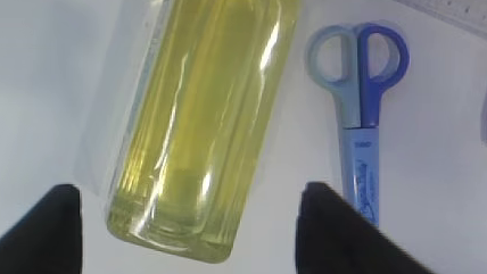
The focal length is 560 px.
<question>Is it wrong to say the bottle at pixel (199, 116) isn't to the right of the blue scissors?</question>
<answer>No</answer>
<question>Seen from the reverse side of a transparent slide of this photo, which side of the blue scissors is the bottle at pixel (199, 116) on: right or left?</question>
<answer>Right</answer>
